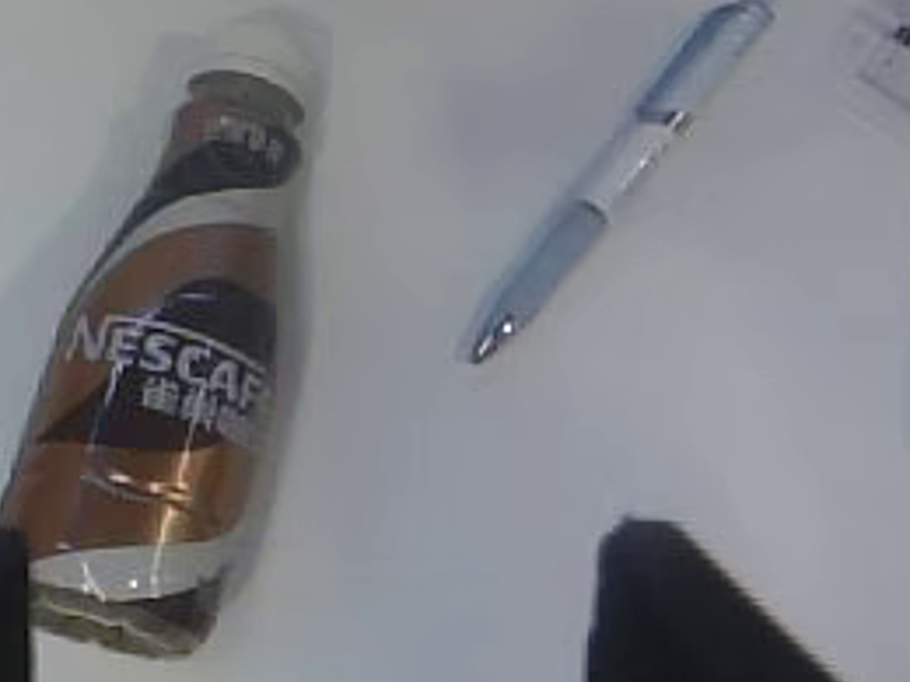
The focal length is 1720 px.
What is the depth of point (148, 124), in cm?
48.7
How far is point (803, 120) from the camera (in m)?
0.498
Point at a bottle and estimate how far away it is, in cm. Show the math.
Location: (155, 407)
Edges: (75, 298), (282, 364)
Size in pixels = √((282 − 75)² + (364 − 298)²) = 217 px
Real size ≈ 5.4 cm
Depth = focal length × real size / size in pixels = 1720 × 5.4 / 217 = 42.8 cm
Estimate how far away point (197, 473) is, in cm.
40.2
